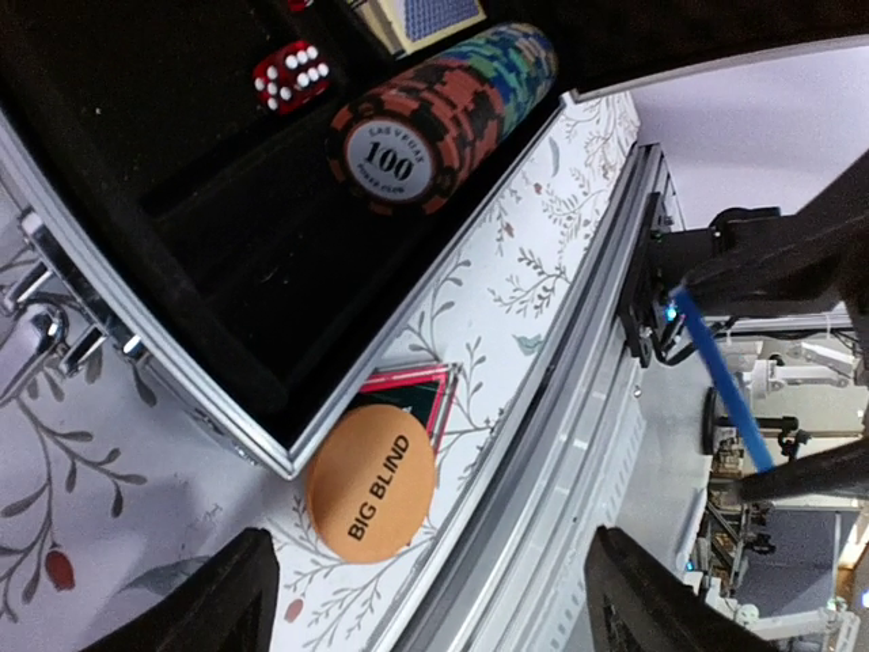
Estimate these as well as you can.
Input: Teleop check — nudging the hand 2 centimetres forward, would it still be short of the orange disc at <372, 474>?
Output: yes
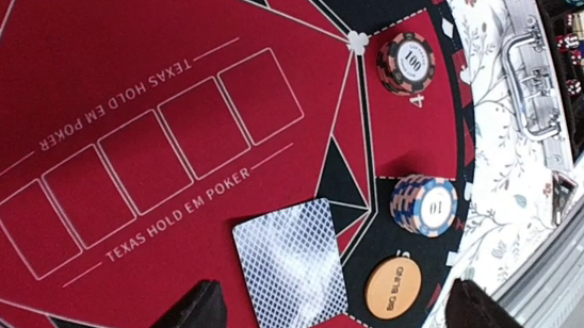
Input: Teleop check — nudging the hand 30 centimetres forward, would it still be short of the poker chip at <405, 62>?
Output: no
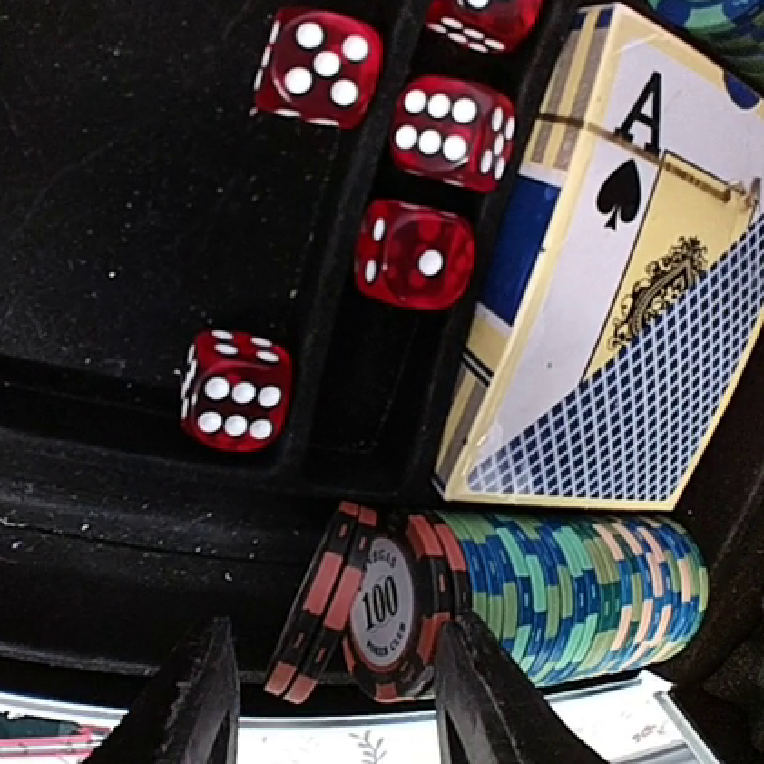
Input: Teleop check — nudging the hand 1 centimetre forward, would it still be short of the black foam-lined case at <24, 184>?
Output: yes
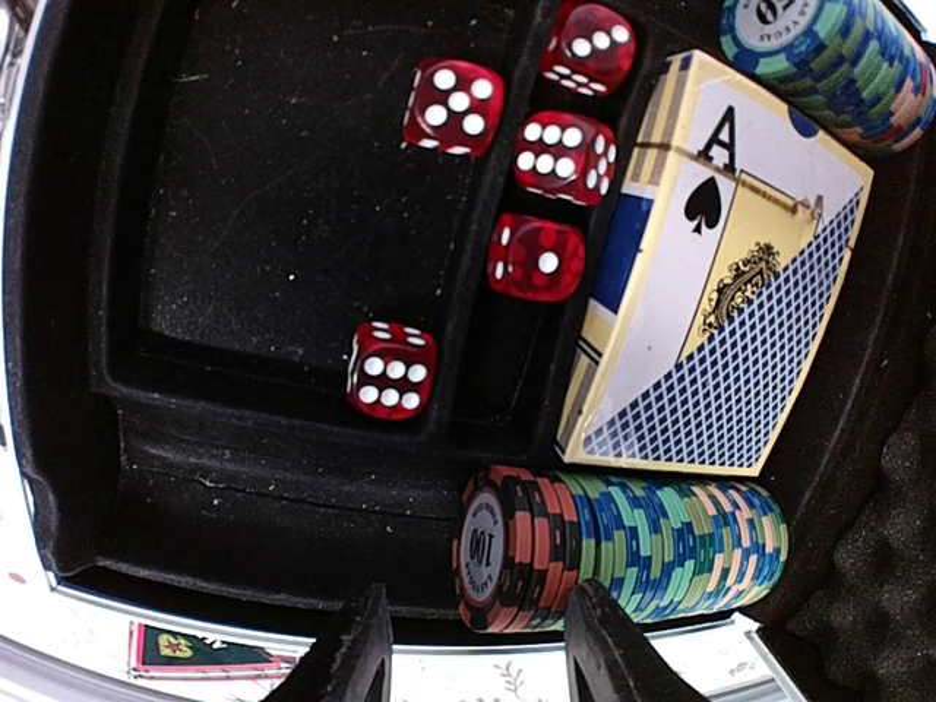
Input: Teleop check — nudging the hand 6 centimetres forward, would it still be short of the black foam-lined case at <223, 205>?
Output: no
